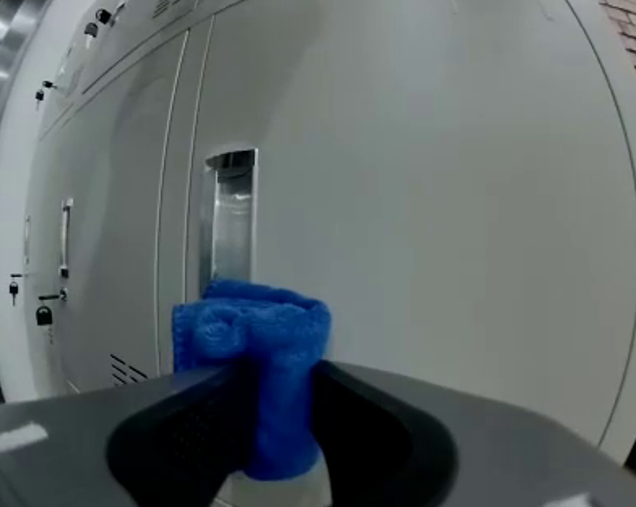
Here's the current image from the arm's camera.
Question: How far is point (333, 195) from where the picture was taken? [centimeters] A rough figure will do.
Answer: The distance from the camera to point (333, 195) is 12 cm.

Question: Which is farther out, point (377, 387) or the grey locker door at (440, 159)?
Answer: Looking at point (377, 387) and the grey locker door at (440, 159), the one further back is the grey locker door at (440, 159).

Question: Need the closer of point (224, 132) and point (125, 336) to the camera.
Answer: Looking at point (224, 132) and point (125, 336), what sits nearer the lens is point (224, 132).

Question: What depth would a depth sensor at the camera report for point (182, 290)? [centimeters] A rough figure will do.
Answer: Point (182, 290) sits 15 cm from the camera.

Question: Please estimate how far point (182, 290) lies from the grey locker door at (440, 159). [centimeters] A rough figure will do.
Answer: Measured point to point, point (182, 290) and the grey locker door at (440, 159) are 17 cm apart.

